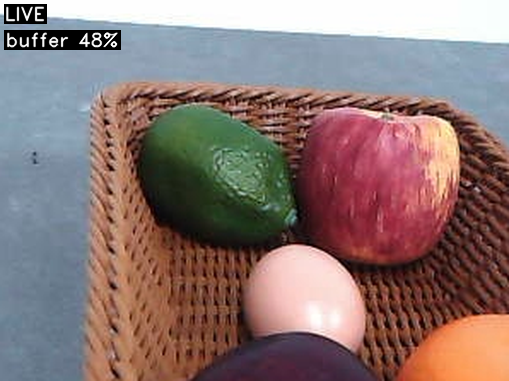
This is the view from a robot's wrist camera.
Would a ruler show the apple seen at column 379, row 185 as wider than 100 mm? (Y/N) N.
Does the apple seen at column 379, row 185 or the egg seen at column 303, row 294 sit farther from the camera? The apple.
